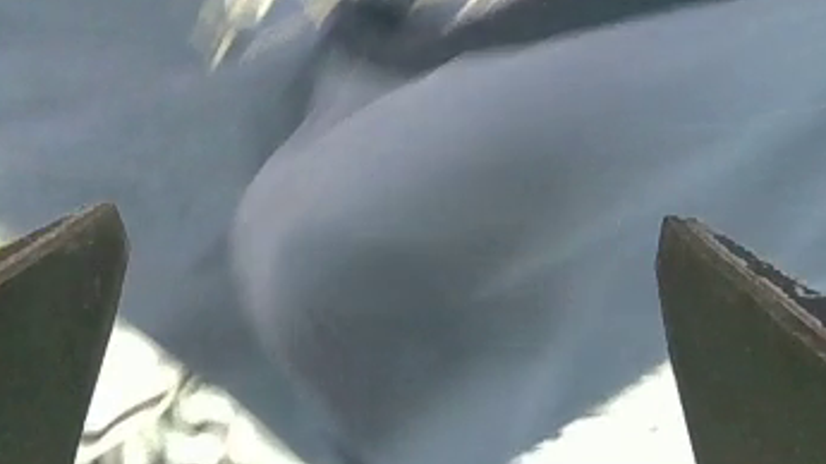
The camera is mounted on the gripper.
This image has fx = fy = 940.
Relative to the end effector, the navy cloth near [808, 75] falls on the right.
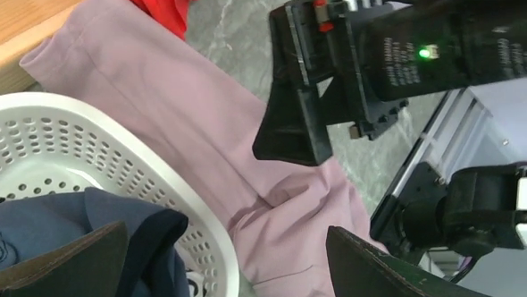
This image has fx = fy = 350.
Relative to the end effector, the garment near [143, 76] falls on the left.
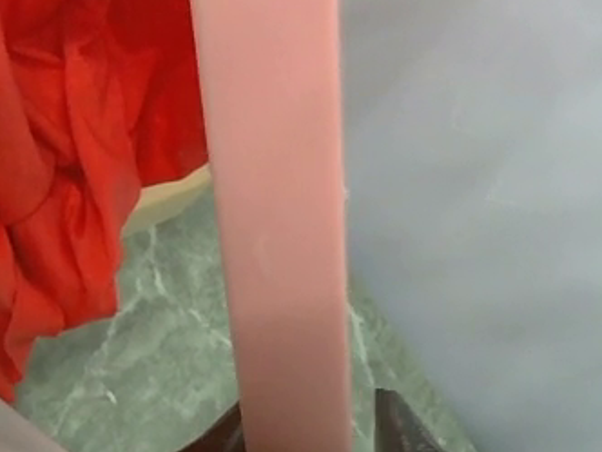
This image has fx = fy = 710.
Relative to the end effector, the garment near [15, 100] falls on the left.
